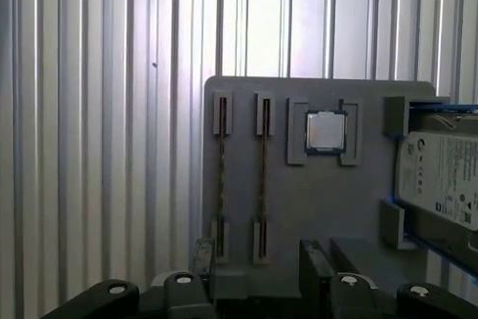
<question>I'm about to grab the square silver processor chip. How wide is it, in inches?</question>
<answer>Around 1.3 inches</answer>
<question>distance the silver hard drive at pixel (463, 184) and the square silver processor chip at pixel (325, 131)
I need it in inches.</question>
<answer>Around 4.5 inches</answer>
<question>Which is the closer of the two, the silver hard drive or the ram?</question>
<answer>The silver hard drive</answer>
